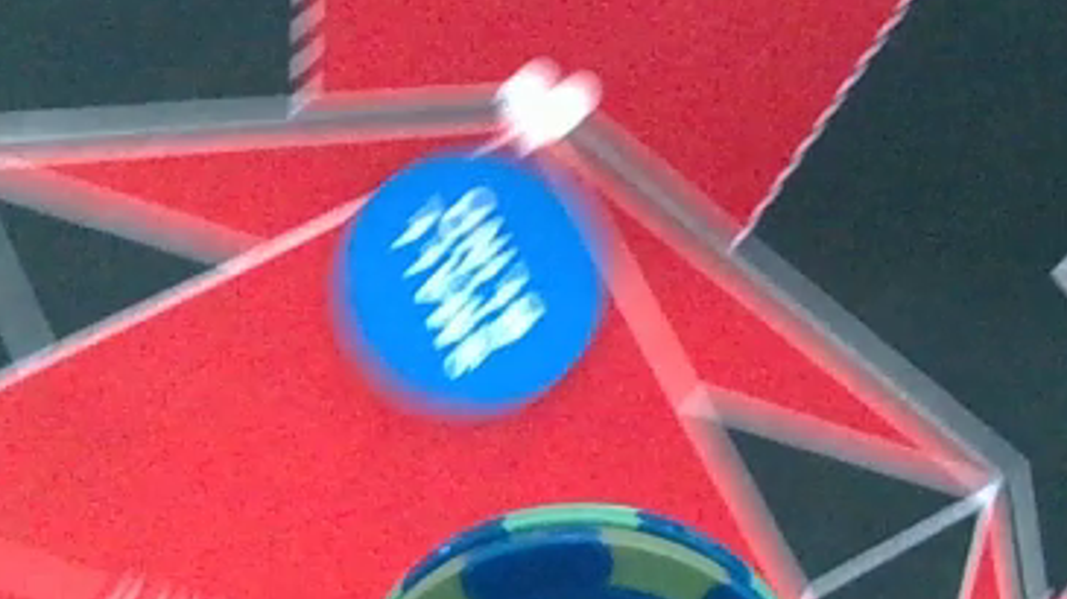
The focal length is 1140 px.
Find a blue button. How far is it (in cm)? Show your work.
Location: (472, 293)
Edge pixels: (340, 284), (600, 284)
Size in pixels = 600 − 340 = 260 px
Actual size ≈ 4.8 cm
Distance = focal length × actual size ÷ size in pixels = 1140 × 4.8 ÷ 260 = 21.0 cm
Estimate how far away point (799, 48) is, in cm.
22.5
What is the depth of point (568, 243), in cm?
21.4
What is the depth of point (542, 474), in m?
0.209
